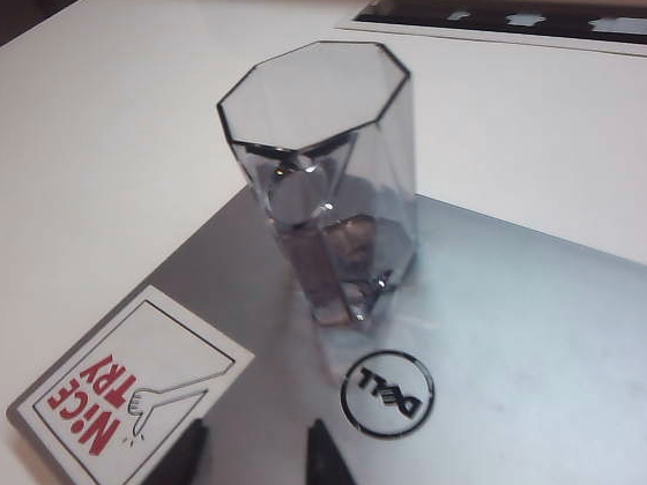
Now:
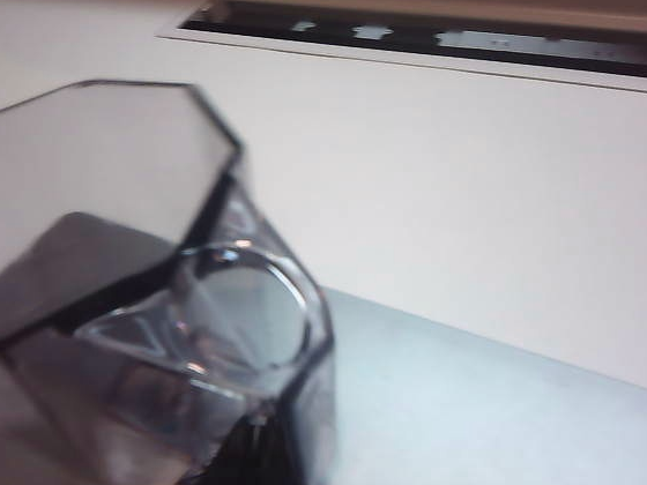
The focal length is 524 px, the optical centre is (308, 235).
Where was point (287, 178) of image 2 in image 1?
[438, 139]
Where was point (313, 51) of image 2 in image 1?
[469, 36]
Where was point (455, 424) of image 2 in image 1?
[559, 305]
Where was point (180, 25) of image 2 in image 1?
[354, 18]
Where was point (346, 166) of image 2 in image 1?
[490, 131]
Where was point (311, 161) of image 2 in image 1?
[460, 126]
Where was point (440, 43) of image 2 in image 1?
[594, 29]
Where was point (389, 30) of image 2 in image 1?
[543, 18]
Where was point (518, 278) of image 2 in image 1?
[634, 221]
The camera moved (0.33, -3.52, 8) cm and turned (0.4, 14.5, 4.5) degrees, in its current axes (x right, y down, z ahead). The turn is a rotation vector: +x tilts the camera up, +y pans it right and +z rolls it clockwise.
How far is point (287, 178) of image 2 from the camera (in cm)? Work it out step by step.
In image 1: (438, 139)
Lens distortion: small
Without the rotation = (438, 139) rotated by (-0.4, -14.5, -4.5) degrees = (295, 141)
Shift in y = 141 - 178 = -37 px
Pixels from centre = 141 - 235 = -94 px
Depth = (focal length * move down - pixels from centre * move ahead) / shift = (524 * (-3.52) - (-94) * 8) / (-37) = (-1844.48 - (-752)) / (-37) = -1092.48 / (-37) = 29.5 cm
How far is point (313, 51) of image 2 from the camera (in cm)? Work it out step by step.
In image 1: (469, 36)
Lens distortion: small
Without the rotation = (469, 36) rotated by (-0.4, -14.5, -4.5) degrees = (316, 42)
Shift in y = 42 - 51 = -9 px, too small to triangulate
Depth by eye: about 39.5 cm
